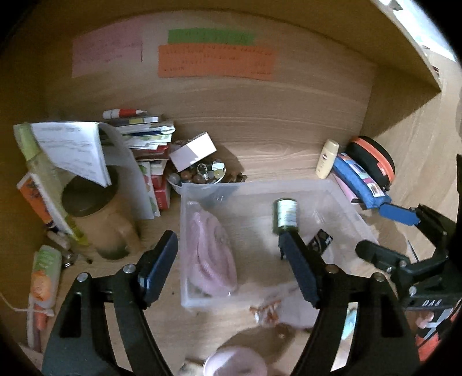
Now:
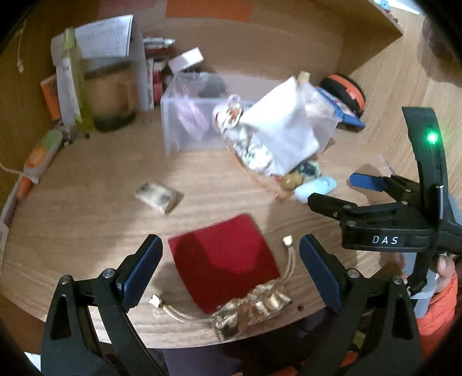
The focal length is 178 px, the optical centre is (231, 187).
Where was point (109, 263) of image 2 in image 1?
out of view
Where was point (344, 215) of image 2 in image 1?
moved
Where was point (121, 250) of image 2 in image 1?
out of view
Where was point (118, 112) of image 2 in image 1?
[117, 245]
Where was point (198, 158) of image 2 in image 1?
[229, 320]
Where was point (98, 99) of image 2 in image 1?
[90, 235]
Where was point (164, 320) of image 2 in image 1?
out of view
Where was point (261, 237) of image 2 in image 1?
out of view
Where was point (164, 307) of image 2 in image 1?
out of view
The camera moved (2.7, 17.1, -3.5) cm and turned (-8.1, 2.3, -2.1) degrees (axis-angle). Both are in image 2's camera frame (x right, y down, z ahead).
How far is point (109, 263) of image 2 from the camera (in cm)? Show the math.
Match in image 1: out of view, so can't triangulate
Depth by eye ≈ 11.7 cm
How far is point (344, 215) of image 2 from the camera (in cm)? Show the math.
Match in image 1: it moved, so can't triangulate
Depth by eye ≈ 11.9 cm
